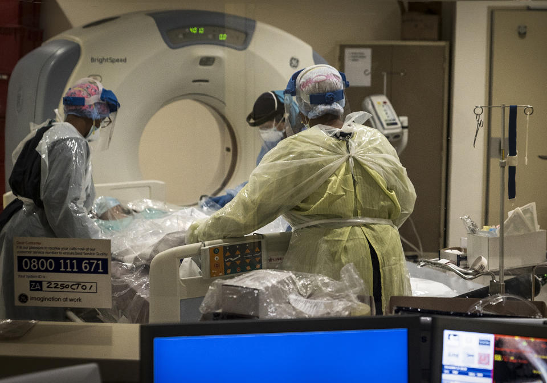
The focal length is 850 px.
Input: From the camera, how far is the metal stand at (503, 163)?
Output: 15.1 ft.
